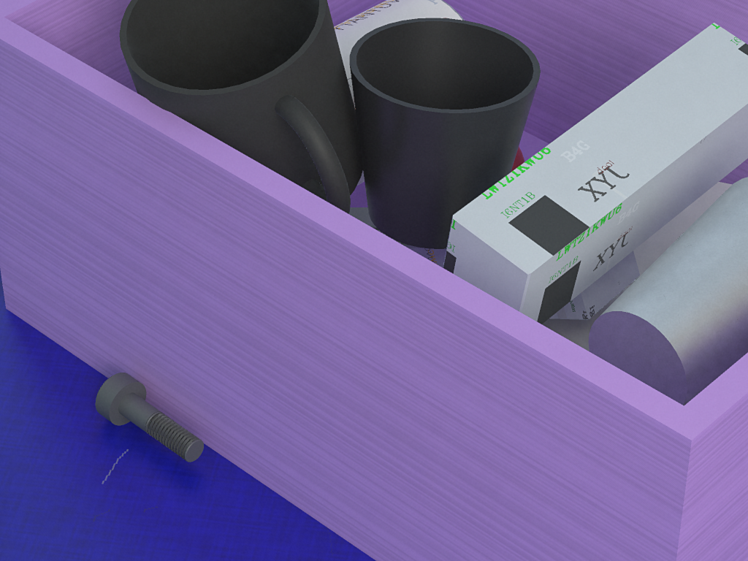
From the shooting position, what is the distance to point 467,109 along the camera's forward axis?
2.937 feet

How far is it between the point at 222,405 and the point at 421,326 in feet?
0.542

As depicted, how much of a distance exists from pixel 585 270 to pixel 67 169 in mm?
240

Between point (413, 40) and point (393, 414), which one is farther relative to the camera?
point (413, 40)

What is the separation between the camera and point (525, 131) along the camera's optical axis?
1.178 m

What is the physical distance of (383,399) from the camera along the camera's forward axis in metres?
0.872

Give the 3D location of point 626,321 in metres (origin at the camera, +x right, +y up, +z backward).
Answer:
(0.096, -0.016, -0.818)

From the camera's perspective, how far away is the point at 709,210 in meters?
0.867

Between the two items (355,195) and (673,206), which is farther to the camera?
(355,195)

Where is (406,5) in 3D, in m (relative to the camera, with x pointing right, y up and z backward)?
(0.016, 0.137, -1.068)

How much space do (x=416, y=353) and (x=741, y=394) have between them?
136mm

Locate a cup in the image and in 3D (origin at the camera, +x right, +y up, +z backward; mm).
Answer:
[435,144], at (26, 57, -905)

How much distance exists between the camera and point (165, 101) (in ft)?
2.946

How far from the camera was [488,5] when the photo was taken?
45.27 inches

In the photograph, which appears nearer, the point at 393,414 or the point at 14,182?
the point at 393,414

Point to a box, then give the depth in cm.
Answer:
(608, 180), 88.0 cm

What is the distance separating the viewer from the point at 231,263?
2.960 feet

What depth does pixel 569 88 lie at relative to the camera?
1137mm

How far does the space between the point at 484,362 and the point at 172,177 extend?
172 mm
